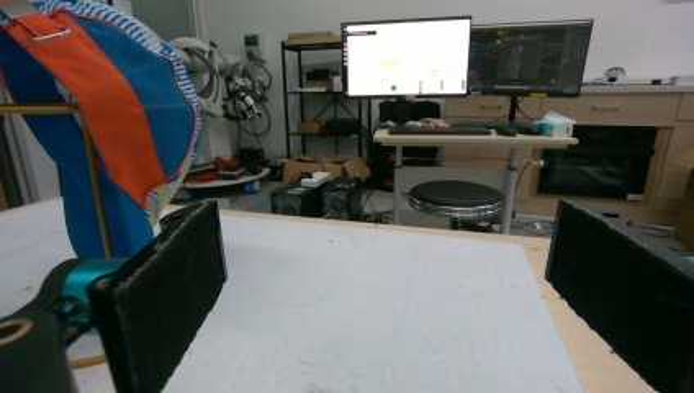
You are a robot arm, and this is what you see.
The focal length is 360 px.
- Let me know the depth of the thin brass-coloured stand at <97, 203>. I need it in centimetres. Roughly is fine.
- 26 centimetres, roughly.
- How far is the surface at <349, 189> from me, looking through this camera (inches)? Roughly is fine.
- That's 73 inches.
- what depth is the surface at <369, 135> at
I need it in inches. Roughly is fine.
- 127 inches or so.
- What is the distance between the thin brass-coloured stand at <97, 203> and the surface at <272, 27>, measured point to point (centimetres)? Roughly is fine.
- Looks like 347 centimetres.
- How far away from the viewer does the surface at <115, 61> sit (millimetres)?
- Its depth is about 221 millimetres.
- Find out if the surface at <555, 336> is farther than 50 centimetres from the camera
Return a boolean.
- False
